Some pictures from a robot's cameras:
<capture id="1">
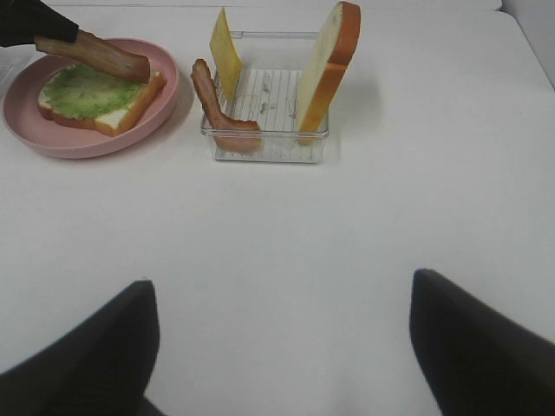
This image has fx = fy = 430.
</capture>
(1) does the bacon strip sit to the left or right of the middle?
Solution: Left.
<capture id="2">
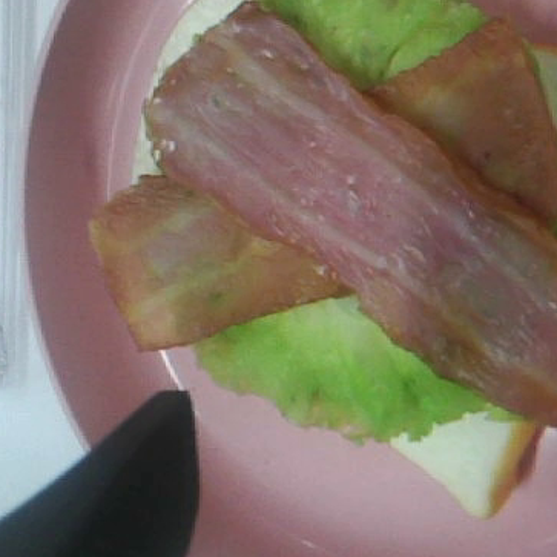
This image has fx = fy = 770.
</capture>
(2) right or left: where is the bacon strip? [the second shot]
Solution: Right.
